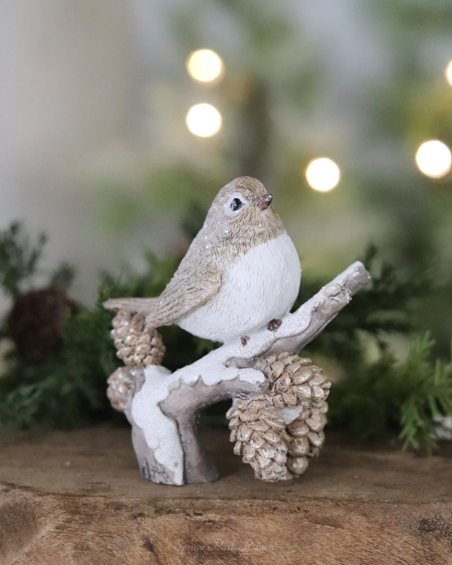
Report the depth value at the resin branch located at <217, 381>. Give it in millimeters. 347 mm.
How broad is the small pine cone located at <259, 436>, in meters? 0.019 m.
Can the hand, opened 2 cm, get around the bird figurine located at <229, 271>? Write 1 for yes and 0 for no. 0
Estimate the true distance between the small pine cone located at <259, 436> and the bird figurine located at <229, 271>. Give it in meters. 0.060 m.
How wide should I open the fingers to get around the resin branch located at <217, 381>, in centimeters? 7.3 cm.
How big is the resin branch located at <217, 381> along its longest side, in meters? 0.107 m.
